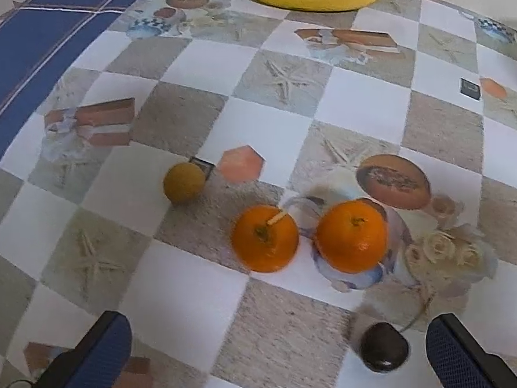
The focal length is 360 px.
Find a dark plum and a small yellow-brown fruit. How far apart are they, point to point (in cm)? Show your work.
Dark plum: at (381, 347), depth ≈ 16.7 cm
Small yellow-brown fruit: at (184, 182), depth ≈ 21.0 cm
Difference in the image plane ≈ 13.9 cm
Depth difference = 21.0 - 16.7 = 4.3 cm
Straight-line distance = √(difference in the image plane² + depth difference²) = √(13.9² + 4.3²) = 14.5 cm
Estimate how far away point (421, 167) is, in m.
0.235
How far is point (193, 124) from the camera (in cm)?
25.4
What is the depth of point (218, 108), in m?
0.260
